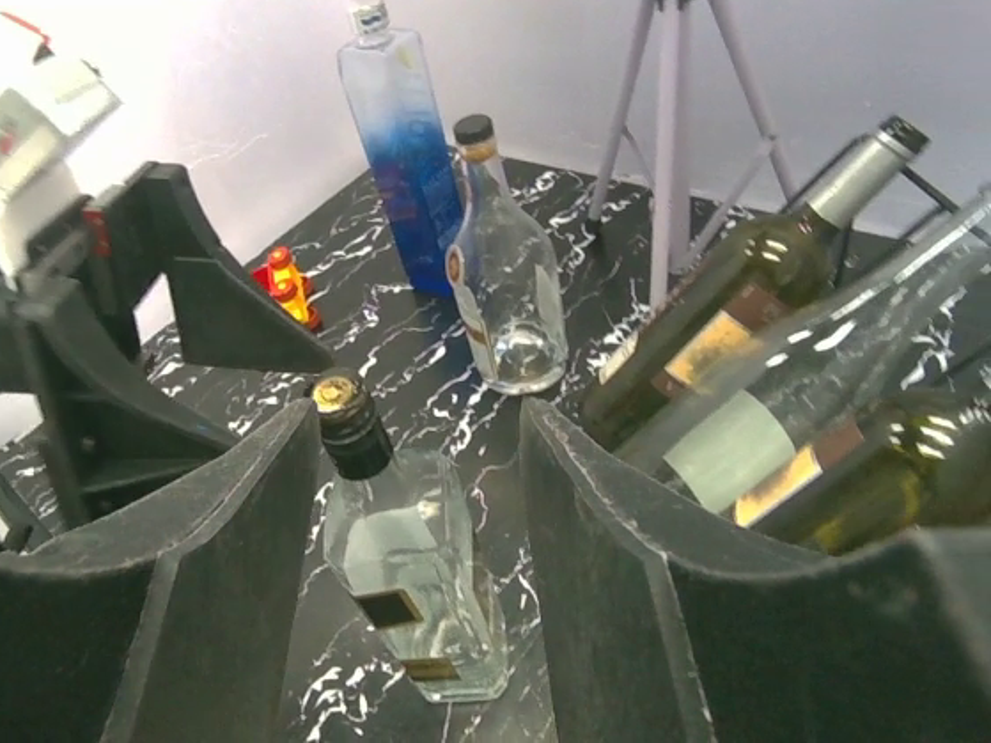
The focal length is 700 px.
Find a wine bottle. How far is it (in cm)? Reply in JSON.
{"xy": [772, 265], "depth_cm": 44.3}
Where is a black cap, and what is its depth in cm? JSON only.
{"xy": [355, 437], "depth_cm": 28.7}
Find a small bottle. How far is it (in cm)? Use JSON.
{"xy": [401, 548], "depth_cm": 30.9}
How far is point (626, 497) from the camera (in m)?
0.091
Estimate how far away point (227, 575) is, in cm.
8.2
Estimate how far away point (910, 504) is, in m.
0.323
